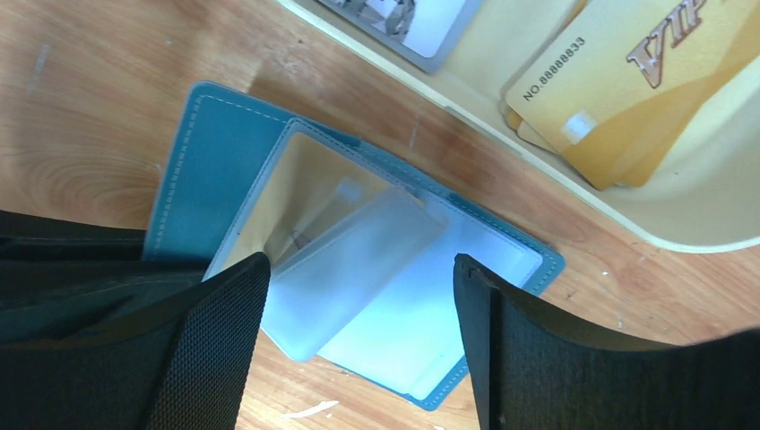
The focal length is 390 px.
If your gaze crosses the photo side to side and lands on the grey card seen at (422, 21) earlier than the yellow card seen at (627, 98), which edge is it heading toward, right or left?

right

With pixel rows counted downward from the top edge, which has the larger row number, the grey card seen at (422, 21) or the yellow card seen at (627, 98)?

the yellow card

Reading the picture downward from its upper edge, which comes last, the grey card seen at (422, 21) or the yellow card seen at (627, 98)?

the yellow card

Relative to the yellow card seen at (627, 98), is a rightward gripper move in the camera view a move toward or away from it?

toward

